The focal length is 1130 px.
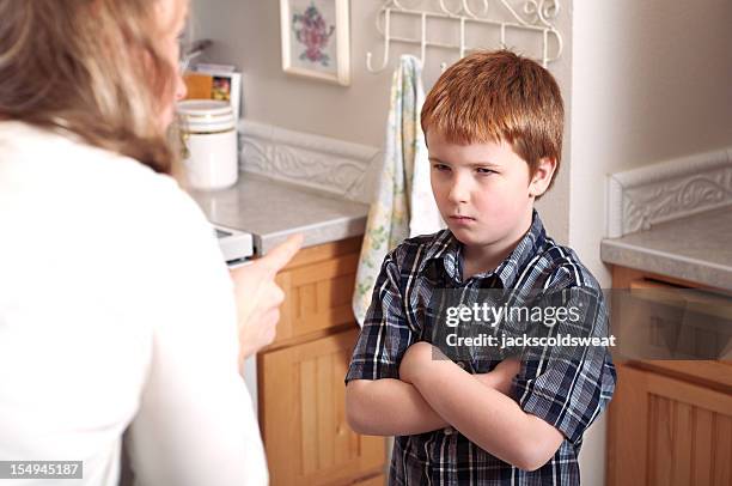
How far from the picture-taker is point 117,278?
85cm

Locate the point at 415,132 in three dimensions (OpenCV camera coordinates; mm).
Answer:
(98, -219, 2244)

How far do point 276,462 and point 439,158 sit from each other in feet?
3.78

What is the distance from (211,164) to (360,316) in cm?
59

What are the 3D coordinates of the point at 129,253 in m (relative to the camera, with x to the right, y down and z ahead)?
(-0.18, 0.01, 0.86)

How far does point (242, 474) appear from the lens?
3.09 feet

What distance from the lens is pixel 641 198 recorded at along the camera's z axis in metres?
2.21

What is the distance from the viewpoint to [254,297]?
1046 millimetres

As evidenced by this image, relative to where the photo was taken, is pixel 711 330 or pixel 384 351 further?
pixel 711 330

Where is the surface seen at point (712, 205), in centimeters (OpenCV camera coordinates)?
(72, -8, 234)

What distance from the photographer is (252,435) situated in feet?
3.15

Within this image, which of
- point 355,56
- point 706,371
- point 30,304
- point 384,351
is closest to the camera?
point 30,304

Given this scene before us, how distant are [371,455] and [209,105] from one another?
92 cm

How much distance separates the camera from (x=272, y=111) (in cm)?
278

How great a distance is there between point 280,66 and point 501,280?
4.71 feet

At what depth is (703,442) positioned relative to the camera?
80.9 inches

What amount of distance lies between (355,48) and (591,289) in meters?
1.23

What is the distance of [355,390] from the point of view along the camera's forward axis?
4.86ft

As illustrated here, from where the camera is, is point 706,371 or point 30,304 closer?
point 30,304

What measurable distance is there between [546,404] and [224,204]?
1383mm

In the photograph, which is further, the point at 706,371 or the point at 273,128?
the point at 273,128

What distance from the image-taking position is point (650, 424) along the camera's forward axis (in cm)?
214

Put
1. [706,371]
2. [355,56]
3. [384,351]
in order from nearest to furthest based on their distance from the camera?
[384,351] < [706,371] < [355,56]
